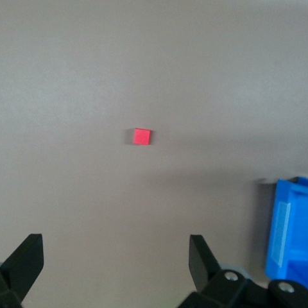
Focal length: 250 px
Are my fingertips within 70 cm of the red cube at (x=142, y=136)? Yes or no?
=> Yes.
